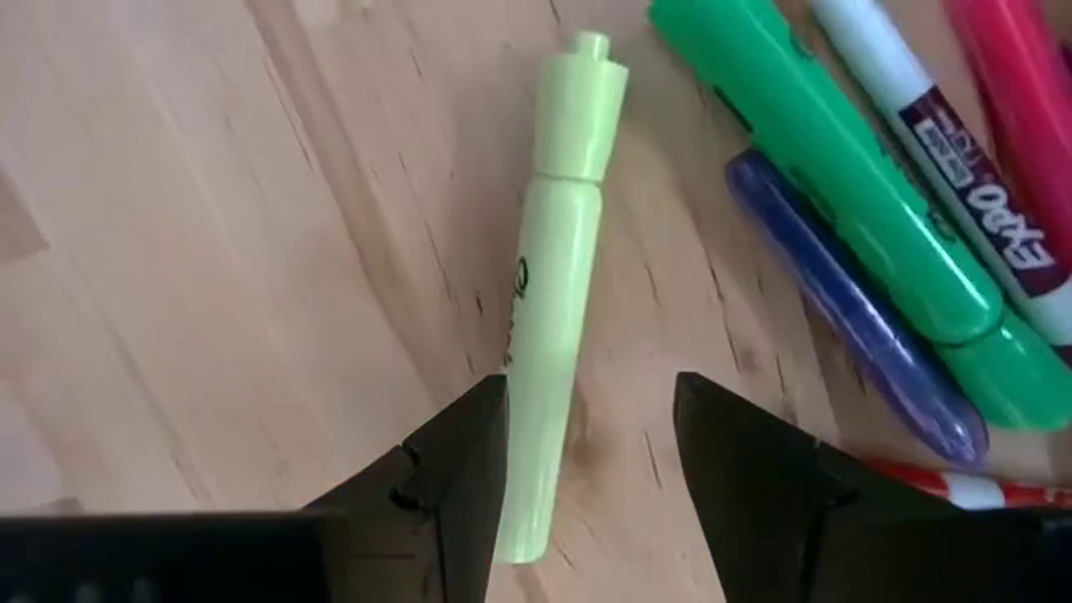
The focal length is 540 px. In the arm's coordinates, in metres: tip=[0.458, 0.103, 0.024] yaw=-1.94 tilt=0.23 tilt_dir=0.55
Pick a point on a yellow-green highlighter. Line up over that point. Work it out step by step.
Yellow-green highlighter: at (558, 267)
Going straight down, the gripper lands at: (609, 358)
Offset right in the image ≈ -0.009 m
Offset up in the image ≈ 0.026 m
Image right, in the arm's axes = (cos(yaw), sin(yaw)) = (cos(-1.94), sin(-1.94)) = (-0.361, -0.933)
Image up, in the arm's axes = (-sin(yaw), cos(yaw)) = (0.933, -0.361)
Move = offset right * image right + offset up * image up = -0.009 * (-0.361, -0.933) + 0.026 * (0.933, -0.361) = (0.028, -0.001) m
Goal = tip + move = (0.458, 0.103) + (0.028, -0.001) = (0.486, 0.102) m
Length of the move = sqrt(0.028^2 + (-0.001)^2) = 0.028 m
Lined up before the move (within 0.02 m)? 0.028 >= 0.02, so no
